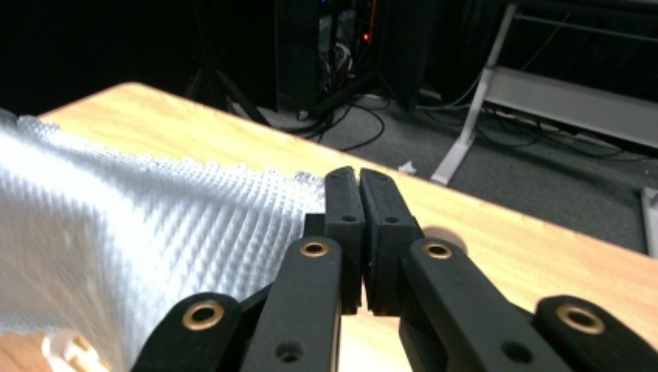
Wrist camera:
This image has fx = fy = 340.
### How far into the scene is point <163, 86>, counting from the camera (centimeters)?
132.5 cm

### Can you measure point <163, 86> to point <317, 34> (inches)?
25.5 in

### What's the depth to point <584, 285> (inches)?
11.0 in

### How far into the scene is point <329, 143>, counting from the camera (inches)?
60.9 in

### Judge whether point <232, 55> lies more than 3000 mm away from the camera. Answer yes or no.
no

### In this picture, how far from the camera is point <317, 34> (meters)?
1.376 m

